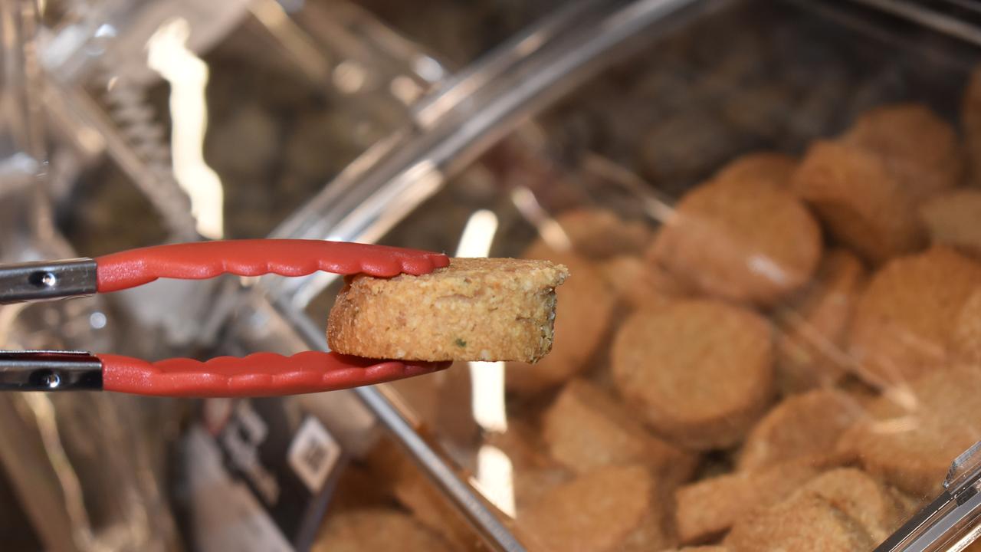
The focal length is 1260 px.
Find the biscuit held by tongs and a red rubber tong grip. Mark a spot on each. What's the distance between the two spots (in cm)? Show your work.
Biscuit held by tongs: at (451, 311), depth ≈ 32.4 cm
Red rubber tong grip: at (260, 261), depth ≈ 31.1 cm
Gap across the image ≈ 4.8 cm
Depth gap = 32.4 − 31.1 = 1.3 cm
Straight-line distance = √(gap across the image² + depth gap²) = √(4.8² + 1.3²) = 5.0 cm
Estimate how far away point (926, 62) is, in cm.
46.8
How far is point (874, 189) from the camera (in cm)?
42.8
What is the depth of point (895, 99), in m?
0.47
